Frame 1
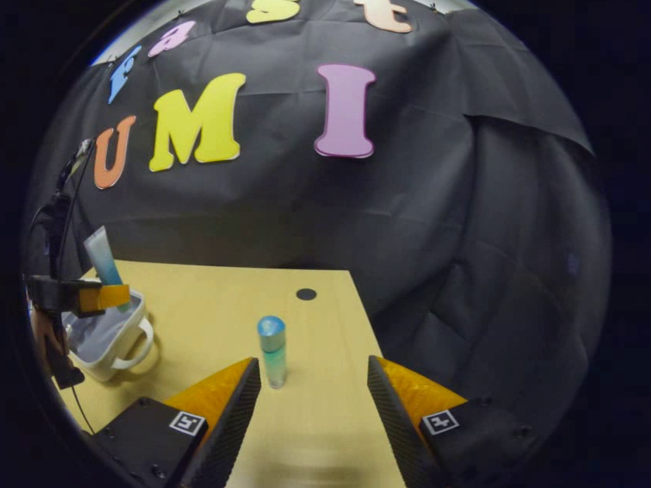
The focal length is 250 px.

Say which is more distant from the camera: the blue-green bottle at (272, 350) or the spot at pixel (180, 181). The spot at pixel (180, 181).
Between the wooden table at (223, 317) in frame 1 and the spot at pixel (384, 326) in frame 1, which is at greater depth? The spot at pixel (384, 326) in frame 1.
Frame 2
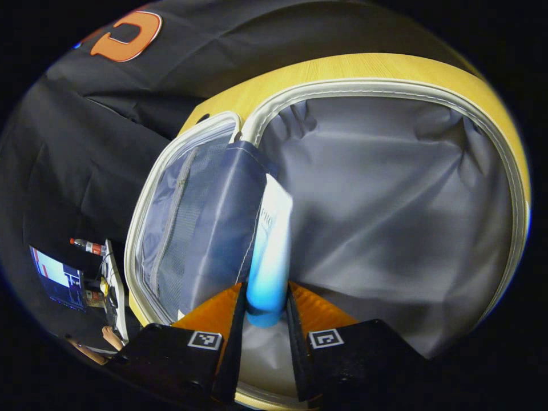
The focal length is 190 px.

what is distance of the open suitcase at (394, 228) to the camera 11.5cm.
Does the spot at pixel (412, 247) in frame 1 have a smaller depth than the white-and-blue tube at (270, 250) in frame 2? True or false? False.
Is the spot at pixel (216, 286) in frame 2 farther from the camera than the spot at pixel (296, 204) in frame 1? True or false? False.
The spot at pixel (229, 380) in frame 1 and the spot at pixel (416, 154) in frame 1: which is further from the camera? The spot at pixel (416, 154) in frame 1.
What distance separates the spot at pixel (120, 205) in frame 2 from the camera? 65.1cm.
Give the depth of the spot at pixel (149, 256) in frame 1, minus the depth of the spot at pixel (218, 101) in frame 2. 29.6cm.
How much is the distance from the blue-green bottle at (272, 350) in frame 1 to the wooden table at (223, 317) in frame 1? 26.0cm.
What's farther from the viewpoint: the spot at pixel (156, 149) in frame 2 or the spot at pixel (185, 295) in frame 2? The spot at pixel (156, 149) in frame 2.
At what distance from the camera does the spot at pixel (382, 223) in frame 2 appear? 12.1cm.
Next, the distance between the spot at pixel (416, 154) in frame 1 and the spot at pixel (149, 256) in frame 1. 96.6cm.
